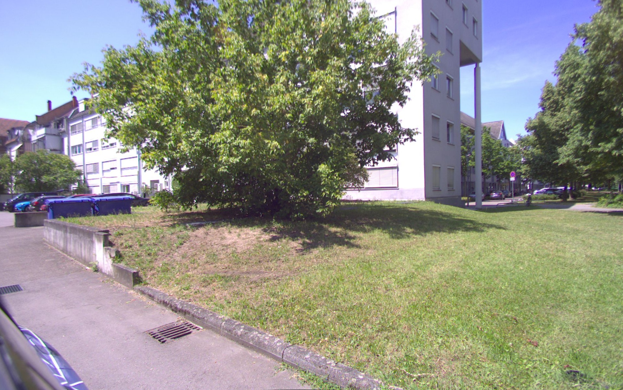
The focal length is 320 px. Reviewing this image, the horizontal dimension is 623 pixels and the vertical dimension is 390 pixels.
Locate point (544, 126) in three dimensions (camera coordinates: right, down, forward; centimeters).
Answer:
(2254, -620, 3065)

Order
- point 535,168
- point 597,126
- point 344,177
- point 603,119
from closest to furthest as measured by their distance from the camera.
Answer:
point 344,177 → point 597,126 → point 603,119 → point 535,168

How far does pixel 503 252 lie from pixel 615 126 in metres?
13.8

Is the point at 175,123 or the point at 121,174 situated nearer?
the point at 175,123

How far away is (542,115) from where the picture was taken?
33305mm

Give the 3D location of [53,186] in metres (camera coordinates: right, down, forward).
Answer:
(-35.35, -1.02, 45.24)

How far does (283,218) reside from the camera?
8.55 metres

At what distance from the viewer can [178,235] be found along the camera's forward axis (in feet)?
21.8

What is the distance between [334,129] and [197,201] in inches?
188

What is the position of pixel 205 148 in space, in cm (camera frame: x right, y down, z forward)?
(-260, -114, 830)

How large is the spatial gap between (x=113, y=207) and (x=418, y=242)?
10708 millimetres

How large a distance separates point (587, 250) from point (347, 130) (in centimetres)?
573

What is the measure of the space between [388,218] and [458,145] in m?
17.4

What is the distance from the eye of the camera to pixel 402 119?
840cm

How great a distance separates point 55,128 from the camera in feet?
175

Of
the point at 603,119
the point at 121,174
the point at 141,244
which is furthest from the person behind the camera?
the point at 121,174

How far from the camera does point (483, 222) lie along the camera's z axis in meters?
9.28

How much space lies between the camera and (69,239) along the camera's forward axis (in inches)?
308

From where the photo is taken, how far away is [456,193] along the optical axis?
22.9m

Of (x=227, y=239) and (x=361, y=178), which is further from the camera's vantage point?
(x=361, y=178)

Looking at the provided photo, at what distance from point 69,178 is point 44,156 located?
4843mm

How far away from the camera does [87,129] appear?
4633cm

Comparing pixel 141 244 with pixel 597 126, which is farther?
pixel 597 126
